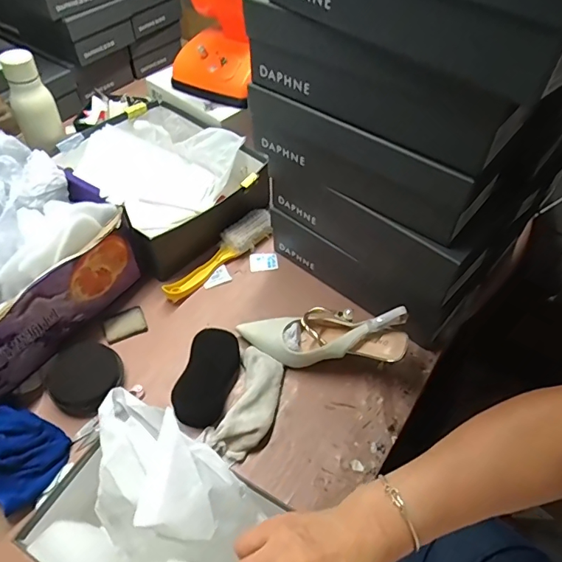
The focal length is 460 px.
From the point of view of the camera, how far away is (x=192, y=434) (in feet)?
1.95

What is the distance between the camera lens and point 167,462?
0.40 metres

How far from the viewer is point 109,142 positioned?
826 millimetres

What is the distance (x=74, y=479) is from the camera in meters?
0.49

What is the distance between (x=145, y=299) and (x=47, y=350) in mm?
152

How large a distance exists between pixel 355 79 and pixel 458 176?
0.14 metres

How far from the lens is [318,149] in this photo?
550 mm

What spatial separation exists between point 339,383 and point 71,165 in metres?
0.60

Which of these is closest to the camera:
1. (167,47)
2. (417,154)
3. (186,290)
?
(417,154)

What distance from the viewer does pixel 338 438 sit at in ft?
1.91

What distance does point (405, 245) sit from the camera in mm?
556

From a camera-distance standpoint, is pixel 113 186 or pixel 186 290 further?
pixel 113 186

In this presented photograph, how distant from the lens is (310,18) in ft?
1.48

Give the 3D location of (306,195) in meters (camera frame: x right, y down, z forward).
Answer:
(0.035, -0.116, 0.633)

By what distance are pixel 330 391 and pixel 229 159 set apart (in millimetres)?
428

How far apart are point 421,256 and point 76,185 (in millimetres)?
474

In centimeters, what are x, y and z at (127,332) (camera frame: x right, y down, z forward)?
(-22.3, 7.4, 67.2)

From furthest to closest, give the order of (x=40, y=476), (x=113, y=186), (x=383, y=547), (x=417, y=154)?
(x=113, y=186), (x=40, y=476), (x=417, y=154), (x=383, y=547)

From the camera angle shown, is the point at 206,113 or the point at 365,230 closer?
the point at 365,230

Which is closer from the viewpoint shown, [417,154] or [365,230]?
[417,154]

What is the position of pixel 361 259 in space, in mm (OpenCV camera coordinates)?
(111, -30, 635)

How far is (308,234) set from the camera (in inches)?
26.87

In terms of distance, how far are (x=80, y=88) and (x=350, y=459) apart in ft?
3.06
